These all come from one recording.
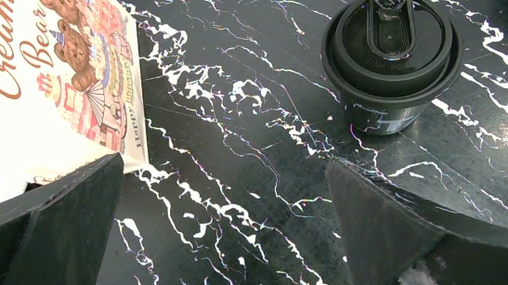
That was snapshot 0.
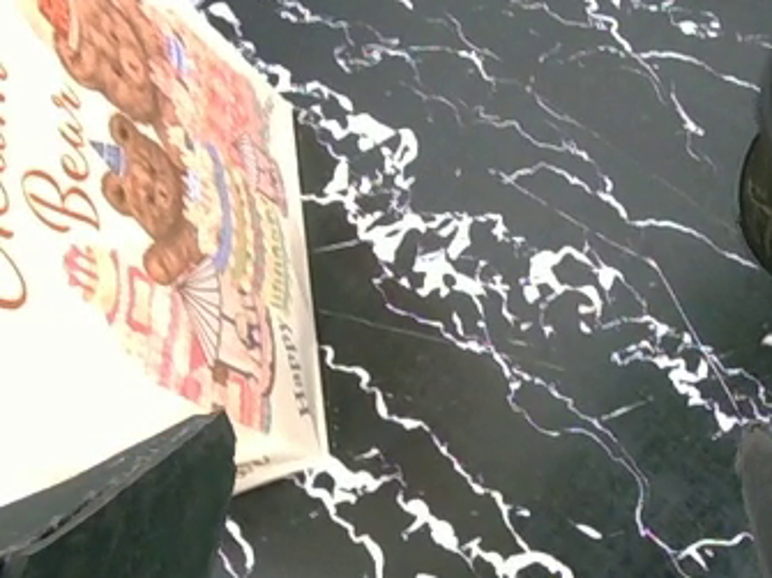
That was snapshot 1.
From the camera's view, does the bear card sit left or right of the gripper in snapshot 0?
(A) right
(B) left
B

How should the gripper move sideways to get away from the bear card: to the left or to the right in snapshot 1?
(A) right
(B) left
A

